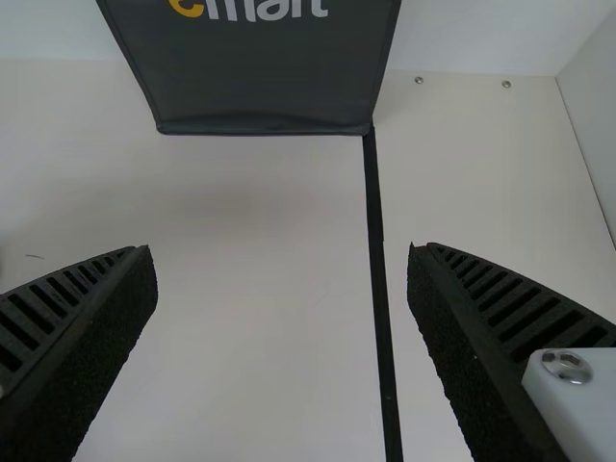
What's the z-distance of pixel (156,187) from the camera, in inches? 19.2 in.
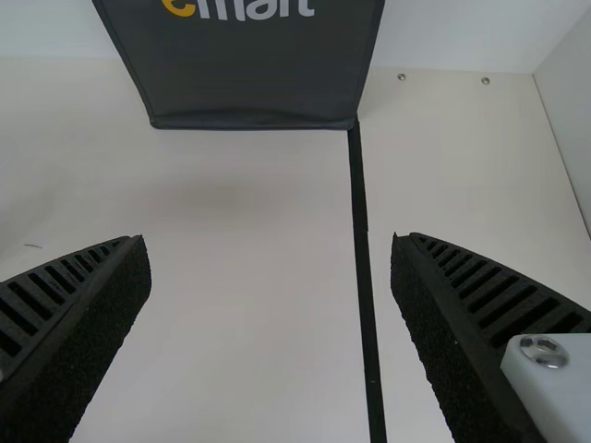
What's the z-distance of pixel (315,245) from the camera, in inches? 18.0 in.
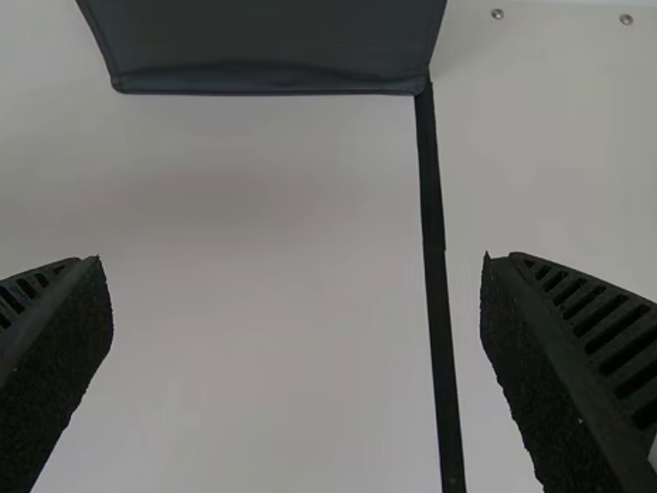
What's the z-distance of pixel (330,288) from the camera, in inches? 17.8 in.
